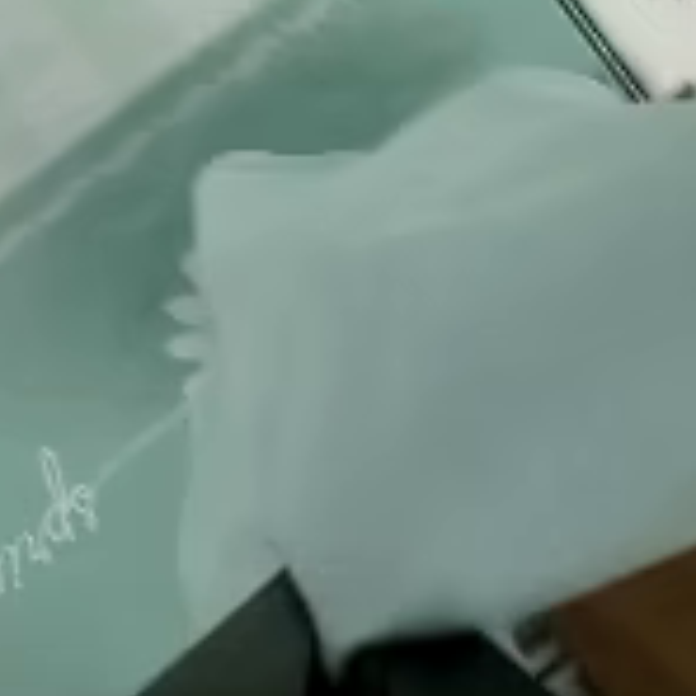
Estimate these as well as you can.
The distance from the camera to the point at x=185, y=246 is 0.52 meters.
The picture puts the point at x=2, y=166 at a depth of 0.52 meters.
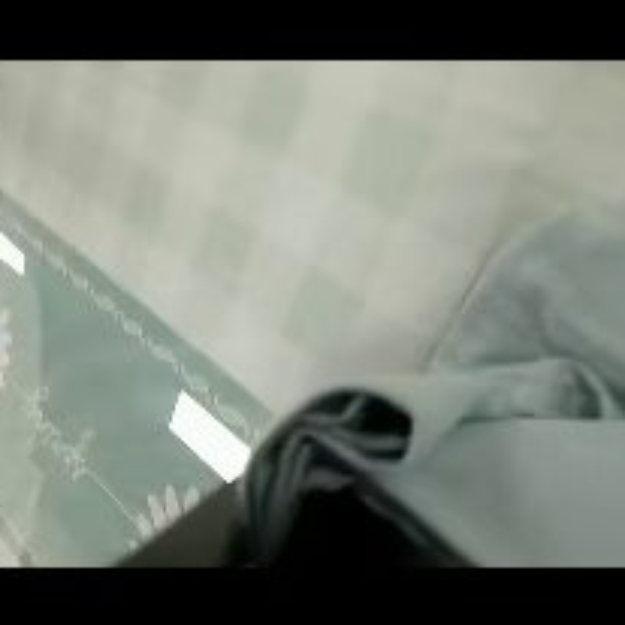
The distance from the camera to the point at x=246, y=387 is 0.38 meters.
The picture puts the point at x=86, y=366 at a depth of 0.49 meters.
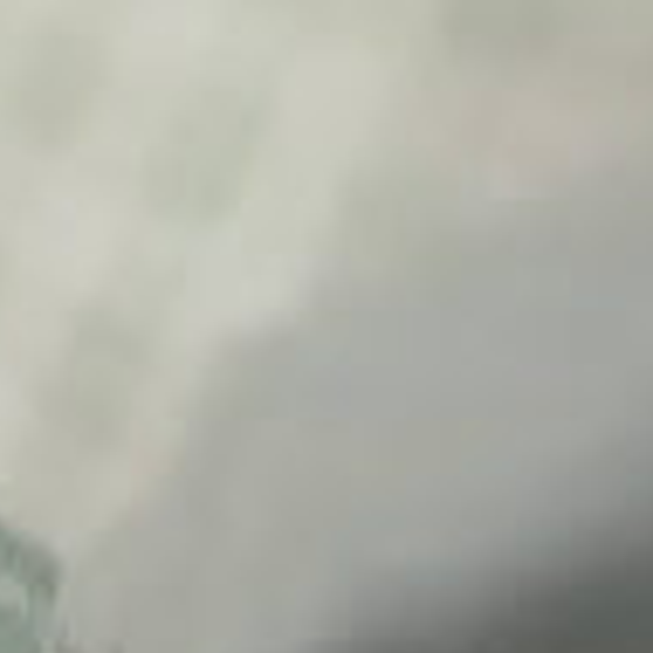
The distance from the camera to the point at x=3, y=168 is 0.60 meters.
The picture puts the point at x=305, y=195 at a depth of 0.53 meters.
